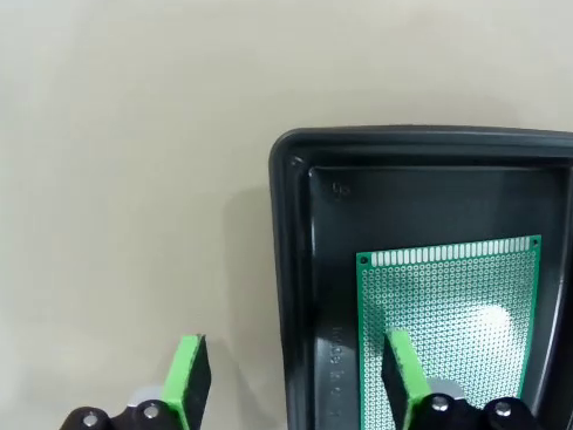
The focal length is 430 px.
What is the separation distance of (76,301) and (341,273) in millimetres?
110

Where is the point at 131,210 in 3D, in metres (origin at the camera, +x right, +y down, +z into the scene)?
(-0.059, -0.002, 0.153)

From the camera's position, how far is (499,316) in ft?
0.52

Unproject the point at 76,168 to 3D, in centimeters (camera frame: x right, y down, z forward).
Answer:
(-8.1, -1.8, 15.0)

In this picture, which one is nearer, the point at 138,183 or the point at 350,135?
the point at 350,135

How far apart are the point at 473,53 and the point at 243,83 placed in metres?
0.09

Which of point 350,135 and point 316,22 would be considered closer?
point 350,135

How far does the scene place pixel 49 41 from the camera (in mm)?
140

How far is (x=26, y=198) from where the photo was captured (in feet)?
0.50

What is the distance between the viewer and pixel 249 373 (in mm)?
166

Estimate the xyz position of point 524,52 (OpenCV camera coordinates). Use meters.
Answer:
(0.093, -0.065, 0.140)

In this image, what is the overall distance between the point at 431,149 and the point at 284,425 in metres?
0.13

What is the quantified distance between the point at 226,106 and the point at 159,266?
0.215 feet

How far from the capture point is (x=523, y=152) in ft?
0.40

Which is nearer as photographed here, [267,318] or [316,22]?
[316,22]

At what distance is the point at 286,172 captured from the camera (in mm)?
120

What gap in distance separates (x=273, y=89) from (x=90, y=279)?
0.341ft

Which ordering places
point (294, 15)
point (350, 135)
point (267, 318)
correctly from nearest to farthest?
point (350, 135)
point (294, 15)
point (267, 318)

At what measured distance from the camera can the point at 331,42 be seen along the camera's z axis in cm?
14.1

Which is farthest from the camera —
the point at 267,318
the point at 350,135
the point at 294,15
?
the point at 267,318

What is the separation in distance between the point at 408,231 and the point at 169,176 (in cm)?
9.0

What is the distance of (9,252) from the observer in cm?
15.7

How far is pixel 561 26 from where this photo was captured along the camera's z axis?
13.7 centimetres
